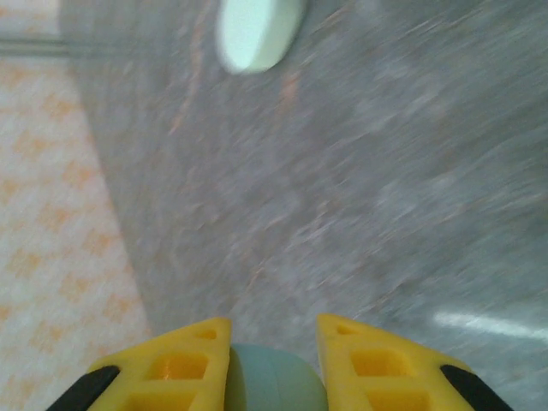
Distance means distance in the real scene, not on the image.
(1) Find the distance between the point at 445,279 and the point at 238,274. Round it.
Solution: About 19 centimeters.
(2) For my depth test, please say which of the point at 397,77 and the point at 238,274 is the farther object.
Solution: The point at 238,274 lies farther out.
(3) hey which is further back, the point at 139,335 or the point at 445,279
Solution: The point at 139,335.
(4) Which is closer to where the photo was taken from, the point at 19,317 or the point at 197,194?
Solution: the point at 197,194
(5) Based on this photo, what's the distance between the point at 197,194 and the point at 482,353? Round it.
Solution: approx 26 centimeters
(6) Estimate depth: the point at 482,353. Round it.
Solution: Around 15 centimeters.
